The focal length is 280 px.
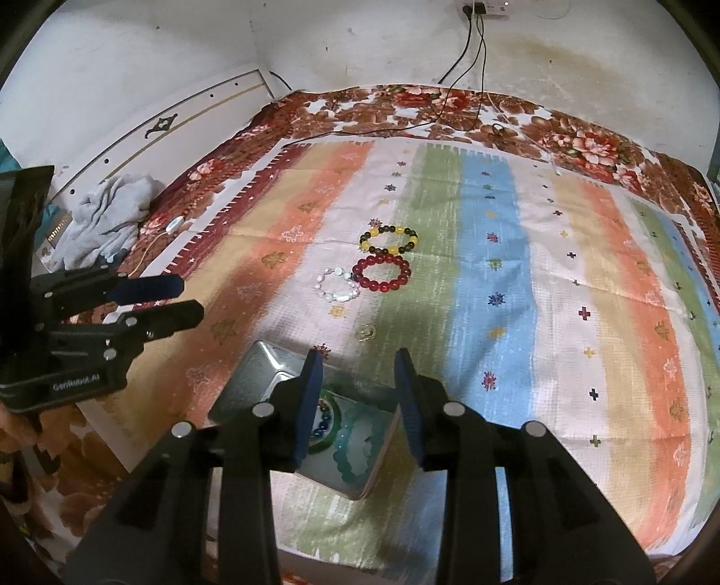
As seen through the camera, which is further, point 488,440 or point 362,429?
point 362,429

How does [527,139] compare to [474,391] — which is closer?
[474,391]

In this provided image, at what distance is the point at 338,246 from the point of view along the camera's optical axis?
411mm

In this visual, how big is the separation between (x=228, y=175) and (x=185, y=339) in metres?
0.51

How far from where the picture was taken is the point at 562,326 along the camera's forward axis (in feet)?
0.91

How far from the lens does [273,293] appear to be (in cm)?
36.0

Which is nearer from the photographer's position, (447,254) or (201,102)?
(447,254)

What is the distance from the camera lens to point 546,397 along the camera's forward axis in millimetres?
229

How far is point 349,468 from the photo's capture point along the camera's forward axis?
216mm

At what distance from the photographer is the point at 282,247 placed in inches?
16.71

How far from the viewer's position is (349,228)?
0.44m

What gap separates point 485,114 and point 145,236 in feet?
3.47

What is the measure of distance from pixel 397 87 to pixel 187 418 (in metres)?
1.18

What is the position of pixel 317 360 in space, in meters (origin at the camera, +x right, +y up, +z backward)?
(-0.019, -0.030, -0.117)

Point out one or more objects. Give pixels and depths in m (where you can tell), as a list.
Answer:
- metal tin (252, 382): 0.241 m
- multicolour bead bracelet (323, 420)
- black-and-yellow bracelet (388, 240)
- pale turquoise bracelet (356, 454)
- white bracelet (339, 288)
- dark red bracelet (381, 273)

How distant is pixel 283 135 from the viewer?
769 mm

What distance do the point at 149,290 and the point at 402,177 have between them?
496 mm

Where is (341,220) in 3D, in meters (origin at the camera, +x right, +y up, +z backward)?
(-0.030, 0.117, -0.451)
